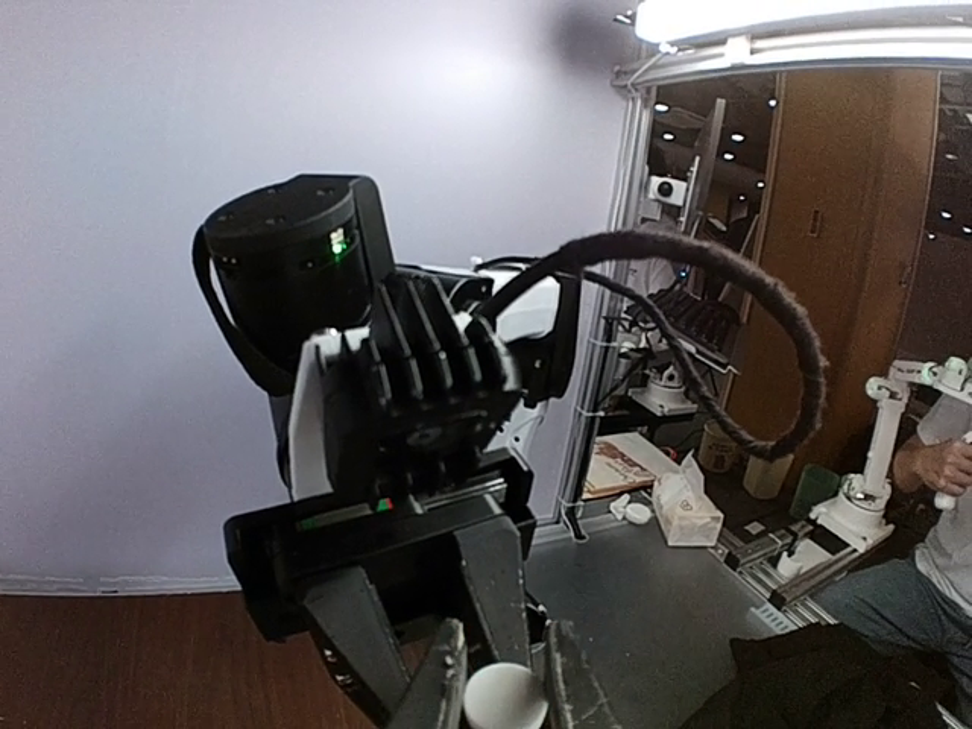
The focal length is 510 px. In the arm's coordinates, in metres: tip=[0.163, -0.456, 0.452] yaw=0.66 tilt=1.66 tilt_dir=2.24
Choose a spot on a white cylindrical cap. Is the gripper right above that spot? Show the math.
White cylindrical cap: pixel (504, 697)
Spot straight below the gripper: below the image
Gap right in the image ≈ -0.002 m
Gap up in the image ≈ -0.022 m (measured parallel to the ground, though from here the point appears above the landing spot)
Image right, in the arm's axes = (cos(yaw), sin(yaw)) = (cos(0.66), sin(0.66)) = (0.790, 0.613)
Image up, in the arm's axes = (-sin(yaw), cos(yaw)) = (-0.613, 0.790)
Move = gap right × image right + gap up × image up = -0.002 × (0.790, 0.613) + (-0.022) × (-0.613, 0.790) = (0.012, -0.019) m
New position = tip + move = (0.163, -0.456) + (0.012, -0.019) = (0.175, -0.475) m
Distance to move = √(0.012² + (-0.019)²) = 0.022 m
Lined up (within 0.02 m)? 0.022 ≥ 0.02, so no
